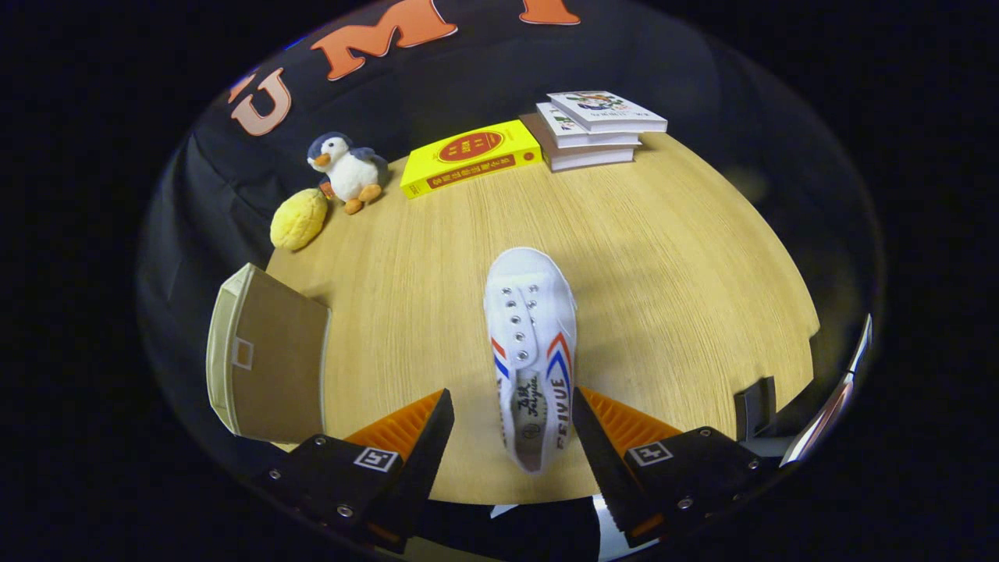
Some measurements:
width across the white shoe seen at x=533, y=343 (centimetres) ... 6.5
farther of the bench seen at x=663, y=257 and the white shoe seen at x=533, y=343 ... bench
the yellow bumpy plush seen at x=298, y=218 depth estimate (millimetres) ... 404
